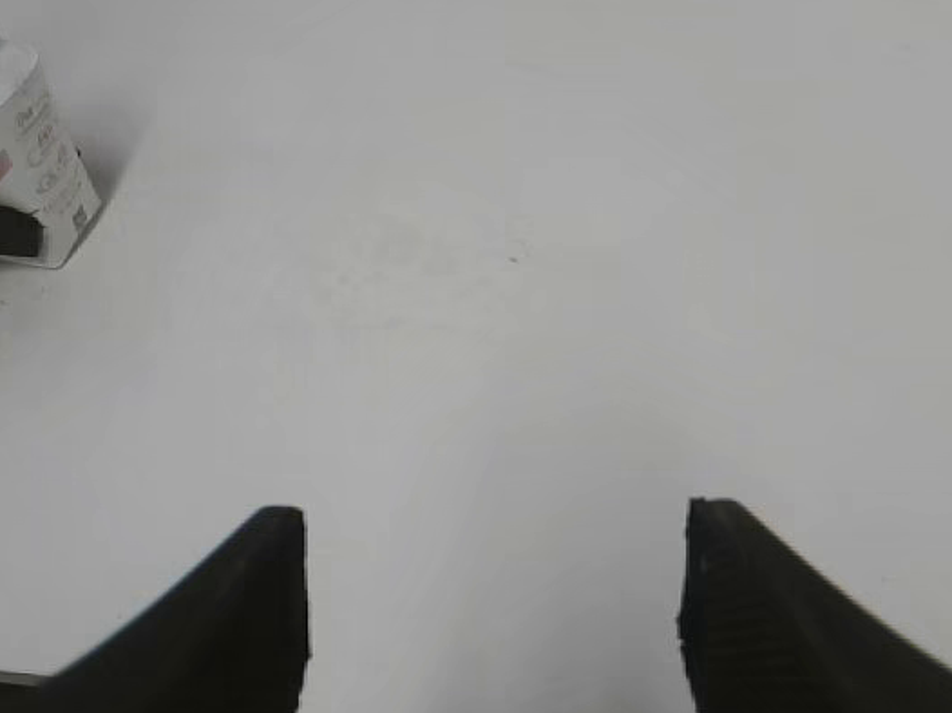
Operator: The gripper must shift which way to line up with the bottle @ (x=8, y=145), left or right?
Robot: left
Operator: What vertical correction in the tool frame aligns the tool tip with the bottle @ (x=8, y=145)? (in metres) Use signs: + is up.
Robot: +0.005
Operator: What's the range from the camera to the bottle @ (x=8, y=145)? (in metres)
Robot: 0.395
